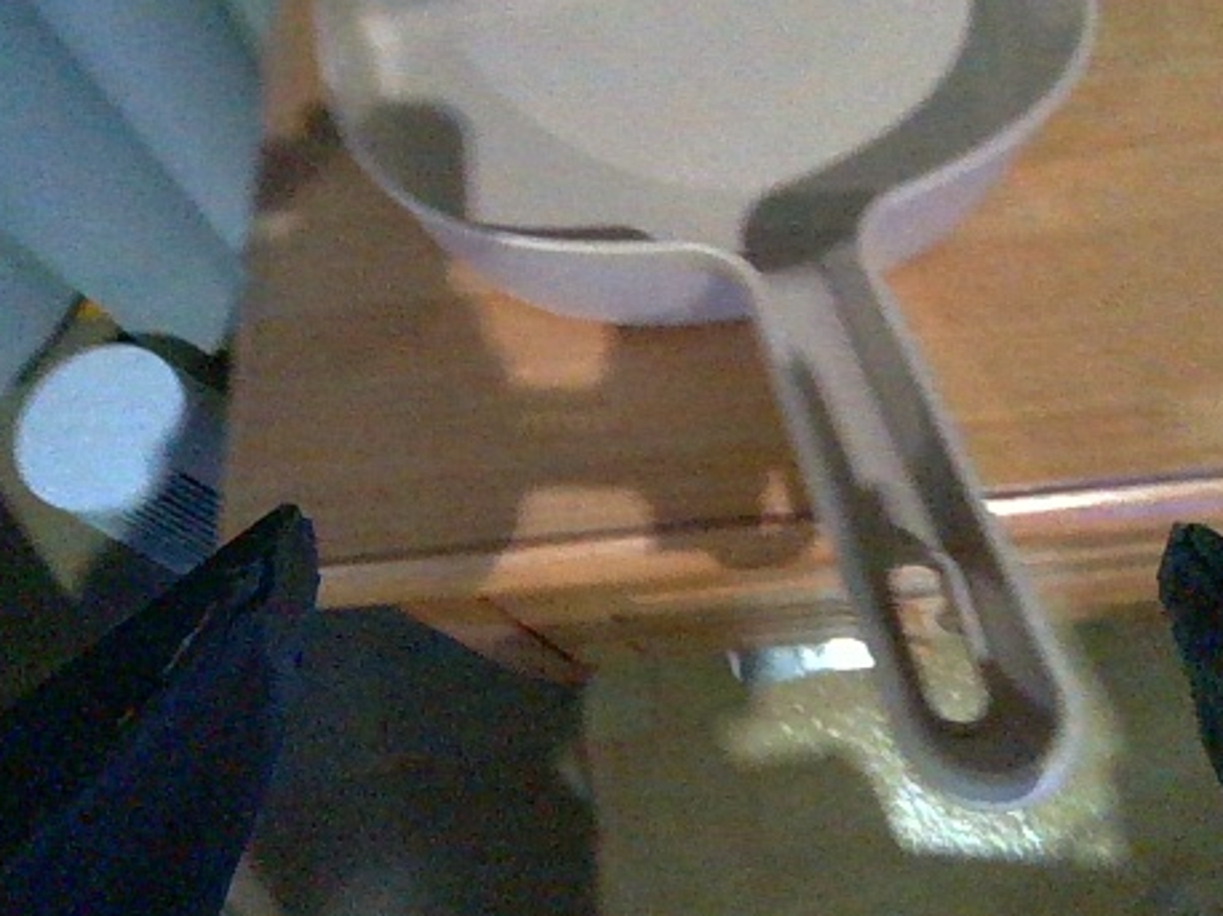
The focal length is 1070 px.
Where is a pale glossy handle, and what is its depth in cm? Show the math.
Location: (895, 500)
Edges: (821, 260), (1019, 802)
Apparent span = sqrt((1019 - 821)**2 + (802 - 260)**2) = 577 px
Physical span ~ 13.6 cm
Distance from the camera = focal length * physical span / apparent span = 1070 * 13.6 / 577 = 25.2 cm
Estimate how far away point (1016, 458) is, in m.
0.286
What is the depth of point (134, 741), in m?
0.071
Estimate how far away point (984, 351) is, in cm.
30.0
